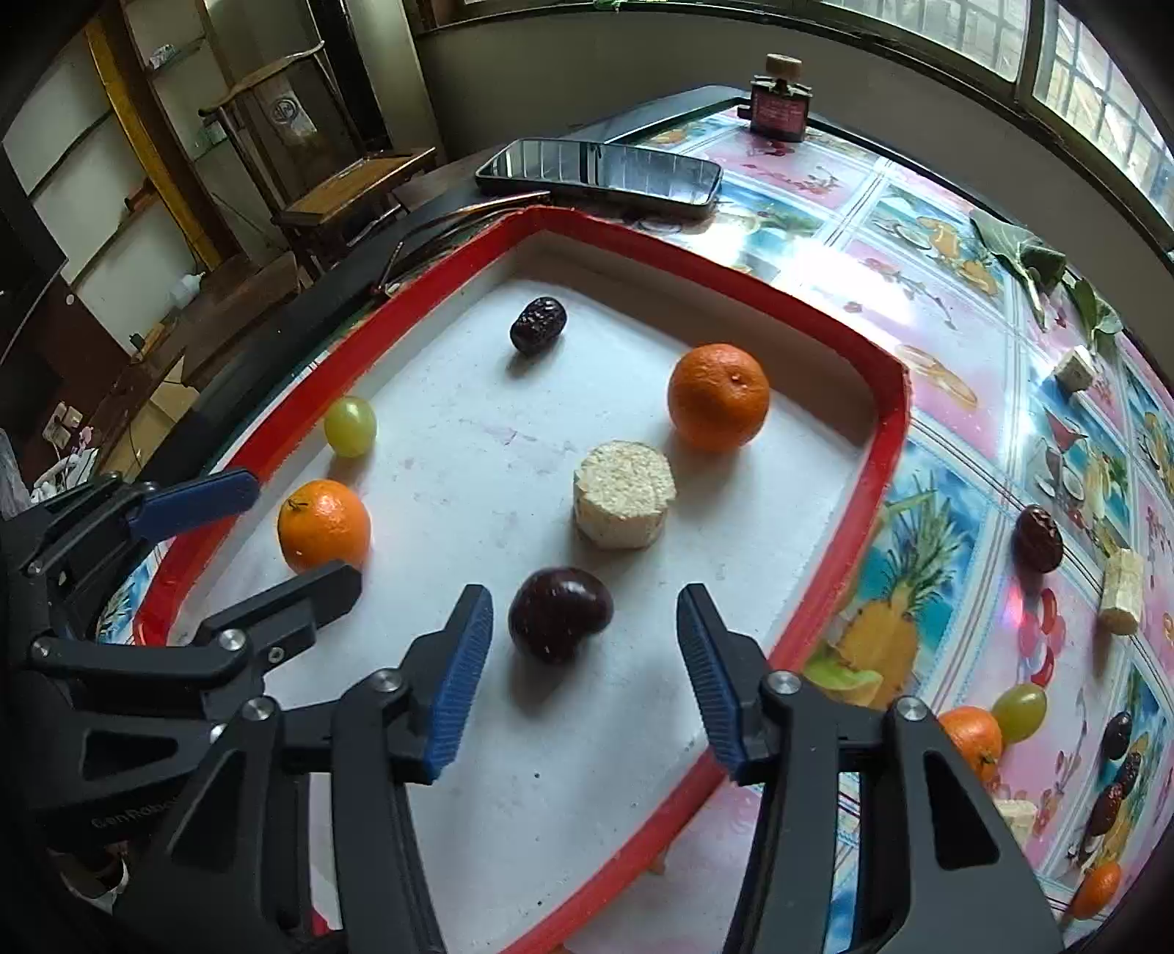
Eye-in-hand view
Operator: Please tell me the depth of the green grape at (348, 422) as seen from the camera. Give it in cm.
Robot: 16.1
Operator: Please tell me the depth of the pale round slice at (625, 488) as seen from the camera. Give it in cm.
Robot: 13.1
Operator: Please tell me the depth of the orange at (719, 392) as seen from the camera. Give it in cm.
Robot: 13.3
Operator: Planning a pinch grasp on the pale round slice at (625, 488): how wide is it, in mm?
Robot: 30
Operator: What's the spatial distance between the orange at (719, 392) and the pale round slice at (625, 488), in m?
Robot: 0.042
